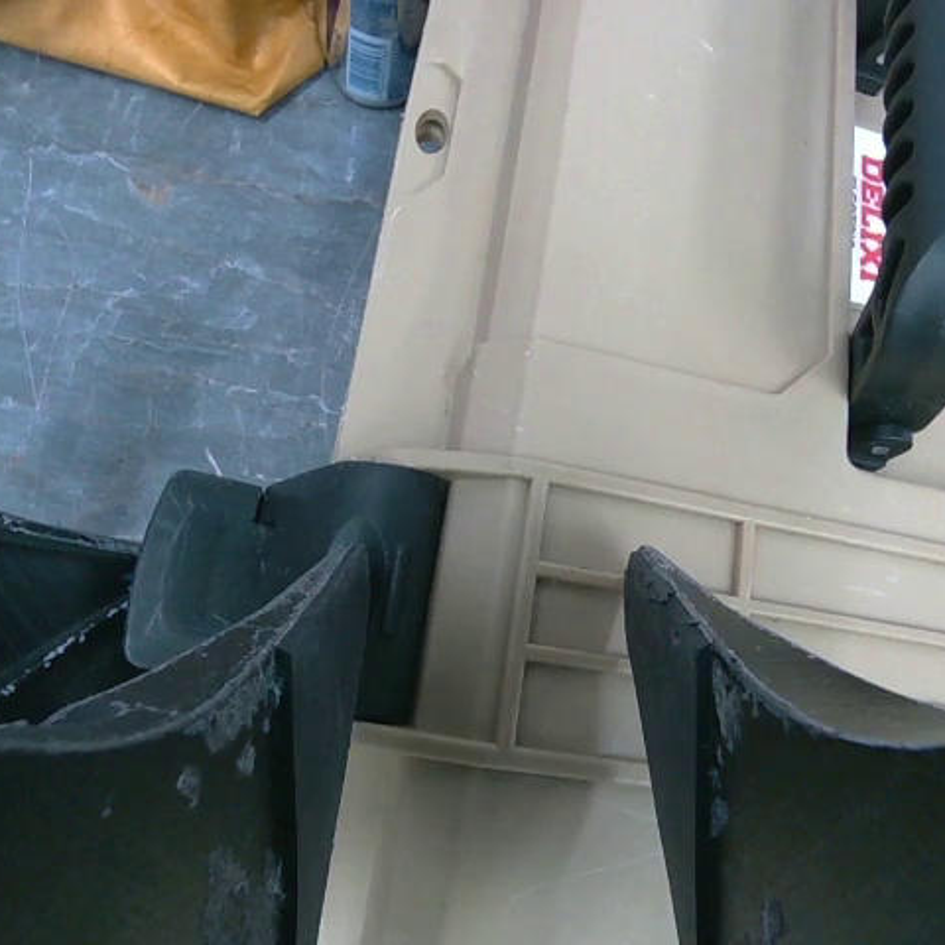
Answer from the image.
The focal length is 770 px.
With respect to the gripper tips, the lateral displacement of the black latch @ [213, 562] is 6.6 centimeters left.
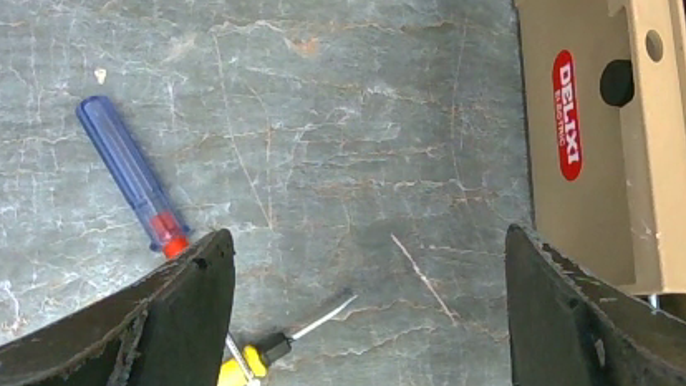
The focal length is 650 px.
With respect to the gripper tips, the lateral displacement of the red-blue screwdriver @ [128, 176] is 13.6 centimeters left.
